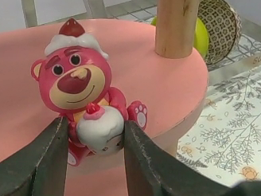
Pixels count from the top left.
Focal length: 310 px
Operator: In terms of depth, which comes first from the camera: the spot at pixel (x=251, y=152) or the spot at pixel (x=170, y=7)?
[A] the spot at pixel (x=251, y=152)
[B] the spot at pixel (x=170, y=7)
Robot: B
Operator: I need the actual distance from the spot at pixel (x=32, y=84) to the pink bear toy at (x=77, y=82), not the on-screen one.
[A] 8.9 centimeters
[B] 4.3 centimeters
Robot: A
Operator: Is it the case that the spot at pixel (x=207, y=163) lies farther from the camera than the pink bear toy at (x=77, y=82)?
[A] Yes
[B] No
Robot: A
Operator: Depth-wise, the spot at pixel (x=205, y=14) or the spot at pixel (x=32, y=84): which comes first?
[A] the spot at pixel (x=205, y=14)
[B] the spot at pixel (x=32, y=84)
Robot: B
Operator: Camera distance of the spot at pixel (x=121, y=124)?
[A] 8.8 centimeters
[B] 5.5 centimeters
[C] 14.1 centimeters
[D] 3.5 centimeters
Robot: C
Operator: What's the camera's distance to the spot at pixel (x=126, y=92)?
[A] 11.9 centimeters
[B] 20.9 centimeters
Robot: B
